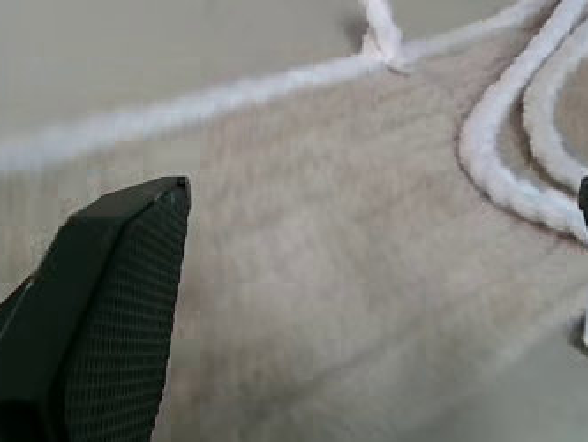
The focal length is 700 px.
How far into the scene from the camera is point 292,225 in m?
0.18

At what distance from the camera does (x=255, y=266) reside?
17.3cm

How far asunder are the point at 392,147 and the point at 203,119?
0.190ft

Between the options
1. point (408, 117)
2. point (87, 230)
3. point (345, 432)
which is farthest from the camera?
point (408, 117)

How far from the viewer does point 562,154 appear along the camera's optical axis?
0.694ft

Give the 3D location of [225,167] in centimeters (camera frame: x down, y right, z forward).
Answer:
(-1.5, -1.9, 19.4)

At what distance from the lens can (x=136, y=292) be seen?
0.08m

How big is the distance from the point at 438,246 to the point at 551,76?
9.7 centimetres

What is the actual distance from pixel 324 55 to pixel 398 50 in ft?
0.09

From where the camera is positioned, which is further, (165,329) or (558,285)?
(558,285)

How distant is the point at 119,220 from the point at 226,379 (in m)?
0.08

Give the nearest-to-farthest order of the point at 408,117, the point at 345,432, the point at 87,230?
the point at 87,230
the point at 345,432
the point at 408,117

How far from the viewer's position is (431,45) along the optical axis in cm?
25.6

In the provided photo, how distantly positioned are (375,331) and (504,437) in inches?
1.42

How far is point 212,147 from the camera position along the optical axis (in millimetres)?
199

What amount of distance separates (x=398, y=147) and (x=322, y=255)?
0.172 ft

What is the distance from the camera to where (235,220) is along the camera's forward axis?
182 mm

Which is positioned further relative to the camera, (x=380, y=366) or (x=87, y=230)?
(x=380, y=366)

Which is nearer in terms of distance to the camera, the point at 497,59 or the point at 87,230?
the point at 87,230

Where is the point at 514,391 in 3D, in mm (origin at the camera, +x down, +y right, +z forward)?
(40, 51, 166)

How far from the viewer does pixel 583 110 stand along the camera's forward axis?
0.24 metres

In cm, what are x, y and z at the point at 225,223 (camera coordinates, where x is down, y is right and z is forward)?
(0.0, -1.7, 18.0)

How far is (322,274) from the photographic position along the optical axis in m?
0.17
